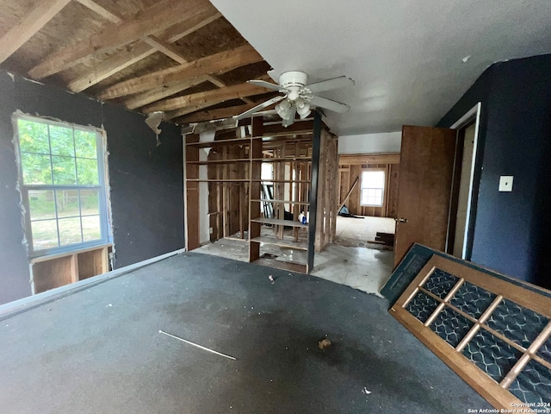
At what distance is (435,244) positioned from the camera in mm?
2719

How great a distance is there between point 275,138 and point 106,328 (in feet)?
11.3

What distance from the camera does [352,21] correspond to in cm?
138

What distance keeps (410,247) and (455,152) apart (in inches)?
51.8

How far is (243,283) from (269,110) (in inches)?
92.3

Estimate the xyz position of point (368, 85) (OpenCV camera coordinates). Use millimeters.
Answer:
(1034, -1339, 2352)

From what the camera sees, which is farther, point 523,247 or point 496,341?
point 523,247

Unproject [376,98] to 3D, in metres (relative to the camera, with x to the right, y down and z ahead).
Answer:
(1.29, -1.38, 2.71)

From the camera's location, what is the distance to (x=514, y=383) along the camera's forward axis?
128cm

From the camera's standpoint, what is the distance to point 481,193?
197 cm

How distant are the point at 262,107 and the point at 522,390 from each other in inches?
111

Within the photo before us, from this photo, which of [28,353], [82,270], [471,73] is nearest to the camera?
[28,353]

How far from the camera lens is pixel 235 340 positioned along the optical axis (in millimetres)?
1784

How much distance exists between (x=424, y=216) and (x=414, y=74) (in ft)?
5.38

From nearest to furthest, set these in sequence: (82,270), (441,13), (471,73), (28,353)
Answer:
1. (441,13)
2. (28,353)
3. (471,73)
4. (82,270)

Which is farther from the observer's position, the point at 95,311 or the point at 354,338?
the point at 95,311

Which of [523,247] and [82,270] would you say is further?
[82,270]

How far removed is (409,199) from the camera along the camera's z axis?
2721 mm

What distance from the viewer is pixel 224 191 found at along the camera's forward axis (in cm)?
501

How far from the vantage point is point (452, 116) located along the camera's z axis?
2881 mm

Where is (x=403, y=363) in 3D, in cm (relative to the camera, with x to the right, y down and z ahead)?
(95, 116, 157)

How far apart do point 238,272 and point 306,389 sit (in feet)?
6.47

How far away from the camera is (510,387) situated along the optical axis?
50.3 inches
